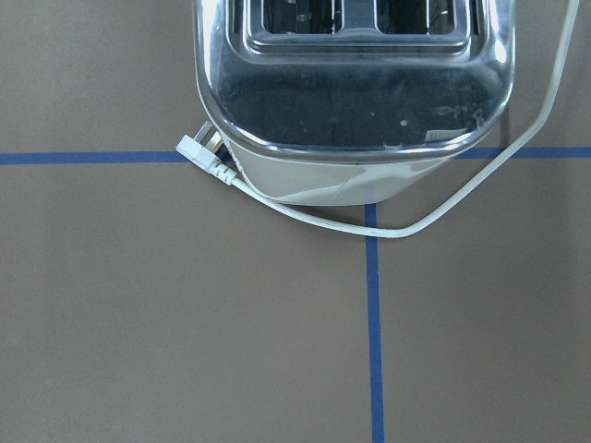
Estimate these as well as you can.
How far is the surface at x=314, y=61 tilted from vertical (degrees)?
86
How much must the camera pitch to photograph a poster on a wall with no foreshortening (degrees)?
84
